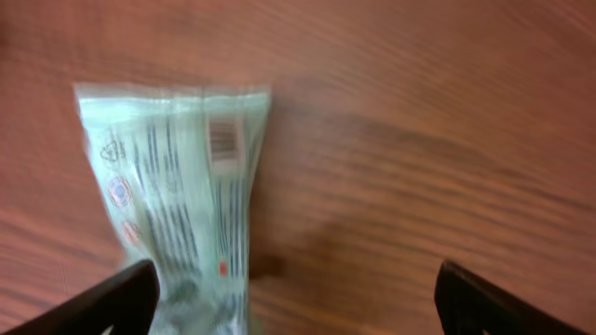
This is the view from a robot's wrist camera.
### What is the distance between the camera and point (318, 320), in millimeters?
178 mm

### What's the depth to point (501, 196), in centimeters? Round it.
19 cm

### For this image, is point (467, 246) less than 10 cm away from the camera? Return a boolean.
false

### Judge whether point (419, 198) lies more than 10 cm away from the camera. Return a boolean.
true

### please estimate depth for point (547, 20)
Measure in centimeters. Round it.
19 cm

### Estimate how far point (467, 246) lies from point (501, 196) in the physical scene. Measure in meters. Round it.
0.04 m

